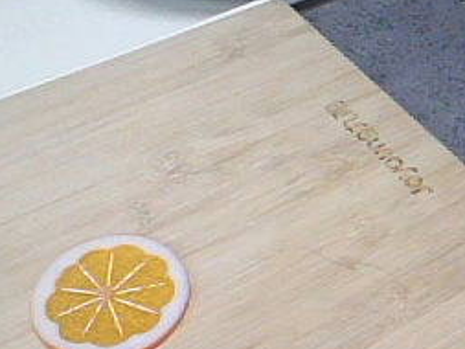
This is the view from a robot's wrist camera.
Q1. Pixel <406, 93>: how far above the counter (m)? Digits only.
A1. 0.000

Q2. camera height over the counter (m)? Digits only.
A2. 0.286

